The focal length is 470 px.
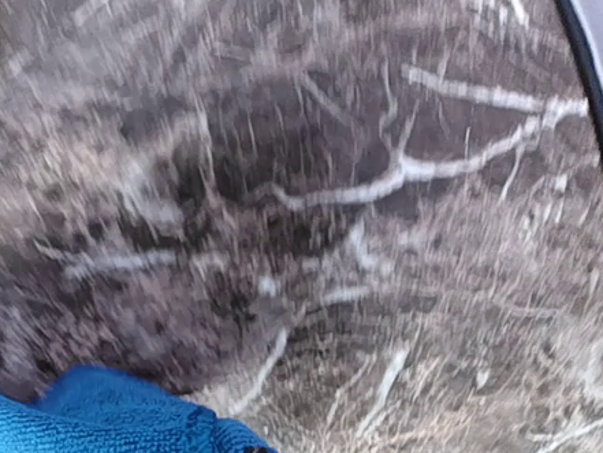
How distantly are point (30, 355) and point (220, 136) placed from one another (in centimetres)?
12.5

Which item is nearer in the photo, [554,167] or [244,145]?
[244,145]

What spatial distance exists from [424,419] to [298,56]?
0.567ft

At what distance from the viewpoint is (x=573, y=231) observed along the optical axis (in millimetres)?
220

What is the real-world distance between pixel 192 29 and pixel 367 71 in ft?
0.27

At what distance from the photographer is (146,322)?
18.1cm

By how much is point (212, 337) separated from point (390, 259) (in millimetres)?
82

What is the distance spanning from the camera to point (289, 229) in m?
0.19

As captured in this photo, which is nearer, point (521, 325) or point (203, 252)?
point (203, 252)

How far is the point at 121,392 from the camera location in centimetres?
15.8

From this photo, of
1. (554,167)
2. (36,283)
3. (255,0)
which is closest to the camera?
(36,283)

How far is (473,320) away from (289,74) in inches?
5.47

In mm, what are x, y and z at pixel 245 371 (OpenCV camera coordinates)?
(-22, 60, 186)

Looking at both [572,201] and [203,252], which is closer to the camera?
[203,252]

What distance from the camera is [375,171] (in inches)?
7.98

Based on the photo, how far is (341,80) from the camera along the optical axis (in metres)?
0.20

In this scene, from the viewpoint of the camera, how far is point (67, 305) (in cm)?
17.5

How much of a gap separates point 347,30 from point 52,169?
148 millimetres

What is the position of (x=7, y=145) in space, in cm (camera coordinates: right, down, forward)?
(-12.8, -3.6, 17.6)

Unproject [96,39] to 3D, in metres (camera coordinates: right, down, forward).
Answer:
(-0.091, -0.086, 0.187)

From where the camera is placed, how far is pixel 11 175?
17.5cm

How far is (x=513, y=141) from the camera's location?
0.713 feet

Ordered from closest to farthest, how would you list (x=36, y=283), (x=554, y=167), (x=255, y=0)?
(x=36, y=283), (x=255, y=0), (x=554, y=167)
